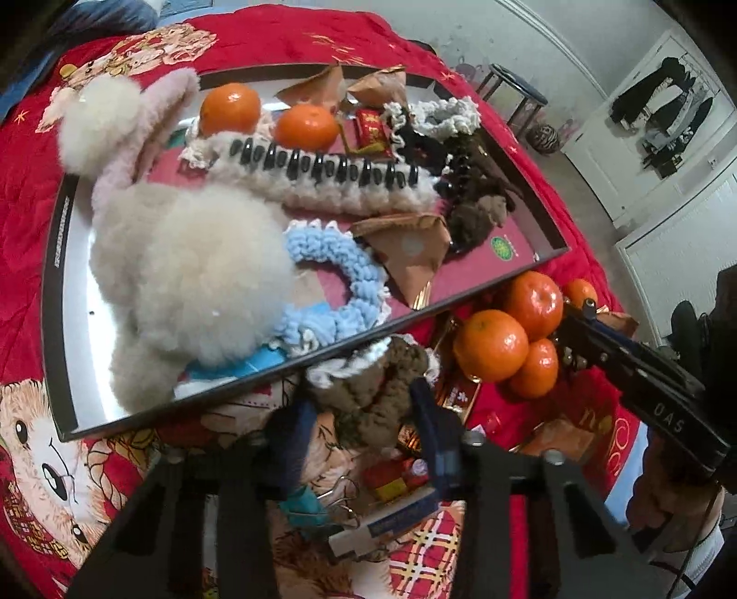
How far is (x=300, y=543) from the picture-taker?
9.5 cm

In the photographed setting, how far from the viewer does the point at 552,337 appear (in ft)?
0.496

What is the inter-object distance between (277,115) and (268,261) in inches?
6.40

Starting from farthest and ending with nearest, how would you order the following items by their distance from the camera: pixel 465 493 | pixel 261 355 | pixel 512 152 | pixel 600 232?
pixel 600 232, pixel 512 152, pixel 261 355, pixel 465 493

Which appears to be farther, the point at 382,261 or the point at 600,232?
the point at 600,232

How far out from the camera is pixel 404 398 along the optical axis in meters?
0.109

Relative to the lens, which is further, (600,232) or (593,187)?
(593,187)

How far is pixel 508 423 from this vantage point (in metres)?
0.148

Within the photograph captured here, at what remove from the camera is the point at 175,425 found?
0.097 metres

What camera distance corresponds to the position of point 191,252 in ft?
0.212

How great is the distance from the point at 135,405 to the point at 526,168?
40.5 cm

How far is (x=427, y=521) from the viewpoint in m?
0.114

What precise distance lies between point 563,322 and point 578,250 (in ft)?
0.544

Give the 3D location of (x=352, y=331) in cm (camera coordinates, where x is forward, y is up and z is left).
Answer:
(11.8, -0.9, 0.5)

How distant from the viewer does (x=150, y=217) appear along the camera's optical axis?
0.060 m

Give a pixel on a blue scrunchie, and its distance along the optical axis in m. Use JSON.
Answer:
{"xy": [341, 277], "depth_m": 0.141}

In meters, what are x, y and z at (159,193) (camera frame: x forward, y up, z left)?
(0.066, 0.037, 0.065)

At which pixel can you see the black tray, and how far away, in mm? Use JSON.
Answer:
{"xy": [460, 295], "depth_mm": 118}

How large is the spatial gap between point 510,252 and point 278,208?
0.165 metres
